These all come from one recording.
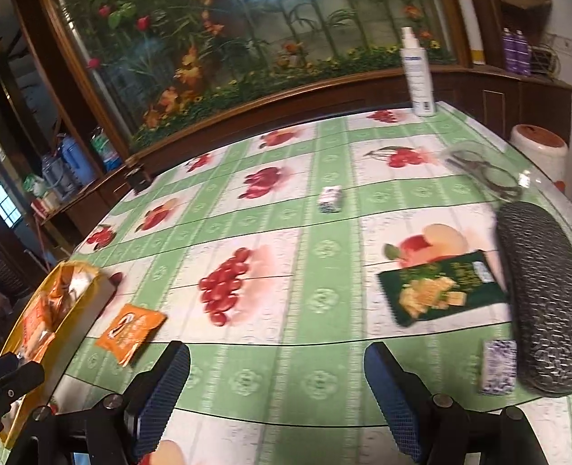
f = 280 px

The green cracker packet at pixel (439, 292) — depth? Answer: Around 16.5 centimeters
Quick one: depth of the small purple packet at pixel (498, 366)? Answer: Around 10.8 centimeters
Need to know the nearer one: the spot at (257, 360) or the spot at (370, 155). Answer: The spot at (257, 360)
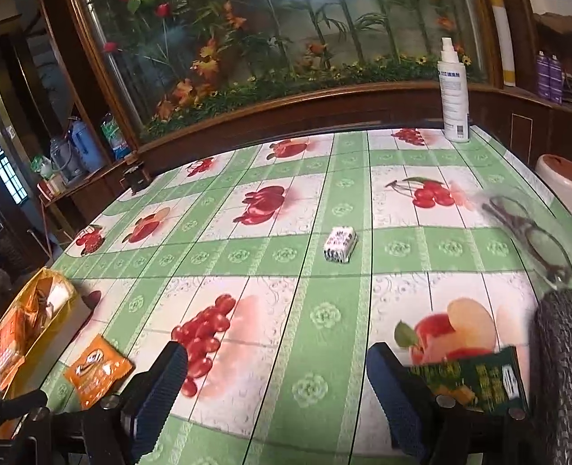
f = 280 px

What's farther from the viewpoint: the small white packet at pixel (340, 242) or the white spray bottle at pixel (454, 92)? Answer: The white spray bottle
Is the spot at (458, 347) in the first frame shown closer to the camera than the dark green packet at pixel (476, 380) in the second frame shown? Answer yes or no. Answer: No
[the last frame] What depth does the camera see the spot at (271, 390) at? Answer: Around 15.5 centimeters
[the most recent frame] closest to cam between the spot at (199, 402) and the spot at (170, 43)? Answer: The spot at (199, 402)
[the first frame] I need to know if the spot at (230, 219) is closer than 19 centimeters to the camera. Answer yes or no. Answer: No
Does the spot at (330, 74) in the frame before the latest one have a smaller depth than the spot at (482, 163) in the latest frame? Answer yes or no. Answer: No
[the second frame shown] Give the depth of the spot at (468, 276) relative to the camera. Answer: Around 18.2 centimeters
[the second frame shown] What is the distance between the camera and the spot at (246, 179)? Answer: Around 43.1 centimeters
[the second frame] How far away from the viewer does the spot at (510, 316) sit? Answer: Around 14.3 centimeters
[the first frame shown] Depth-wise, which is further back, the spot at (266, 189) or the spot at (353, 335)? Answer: The spot at (266, 189)
